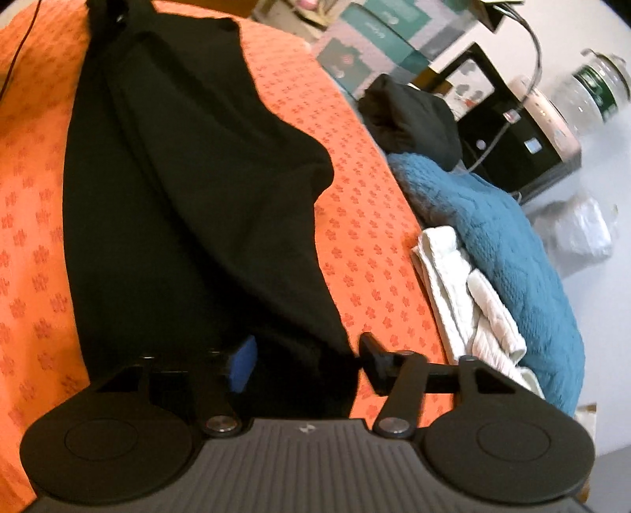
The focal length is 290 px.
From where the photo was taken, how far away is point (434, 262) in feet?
0.97

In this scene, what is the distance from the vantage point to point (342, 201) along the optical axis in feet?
0.98

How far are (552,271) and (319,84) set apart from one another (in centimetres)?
47.6

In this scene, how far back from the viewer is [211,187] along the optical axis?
0.625 feet

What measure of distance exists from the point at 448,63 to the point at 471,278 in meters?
0.52

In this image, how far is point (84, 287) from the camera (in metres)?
0.13

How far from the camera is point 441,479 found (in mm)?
39

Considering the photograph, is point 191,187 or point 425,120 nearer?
point 191,187

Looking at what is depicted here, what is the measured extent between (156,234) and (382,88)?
39.8cm

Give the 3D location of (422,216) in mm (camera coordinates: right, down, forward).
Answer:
(157, -72, 377)

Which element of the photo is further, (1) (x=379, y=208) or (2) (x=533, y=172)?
(2) (x=533, y=172)

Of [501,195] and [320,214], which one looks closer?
[320,214]

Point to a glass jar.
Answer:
(595,87)

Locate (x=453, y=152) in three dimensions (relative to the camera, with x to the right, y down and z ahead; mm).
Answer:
(271, -216, 469)

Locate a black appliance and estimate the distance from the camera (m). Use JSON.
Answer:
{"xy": [512, 130], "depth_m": 0.604}

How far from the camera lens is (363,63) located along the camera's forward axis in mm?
422

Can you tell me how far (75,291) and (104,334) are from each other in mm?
32

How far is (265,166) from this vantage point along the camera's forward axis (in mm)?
222

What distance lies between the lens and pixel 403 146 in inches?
15.31
